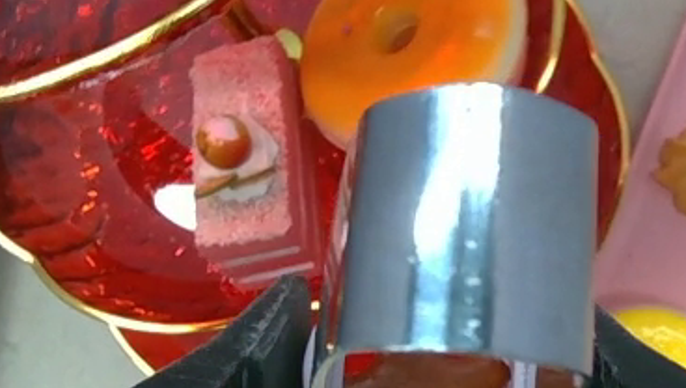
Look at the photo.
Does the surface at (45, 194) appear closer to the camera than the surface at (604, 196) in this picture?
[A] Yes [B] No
A
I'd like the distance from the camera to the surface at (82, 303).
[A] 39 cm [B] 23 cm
B
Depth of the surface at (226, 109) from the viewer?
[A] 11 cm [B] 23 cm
B
